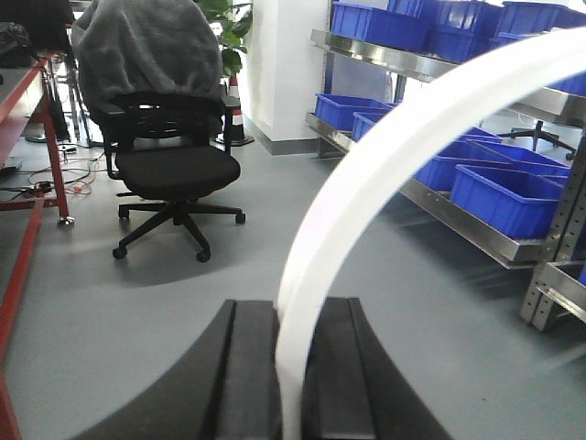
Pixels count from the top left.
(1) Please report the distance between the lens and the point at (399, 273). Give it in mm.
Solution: 2036 mm
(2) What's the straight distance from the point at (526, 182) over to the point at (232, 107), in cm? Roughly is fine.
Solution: 134 cm
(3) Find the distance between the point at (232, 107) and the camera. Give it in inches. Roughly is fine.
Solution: 78 in
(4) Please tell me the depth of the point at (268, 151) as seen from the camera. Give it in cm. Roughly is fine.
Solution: 328 cm
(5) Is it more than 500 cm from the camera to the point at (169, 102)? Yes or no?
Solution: No
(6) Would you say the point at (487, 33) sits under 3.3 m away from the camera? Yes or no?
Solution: Yes
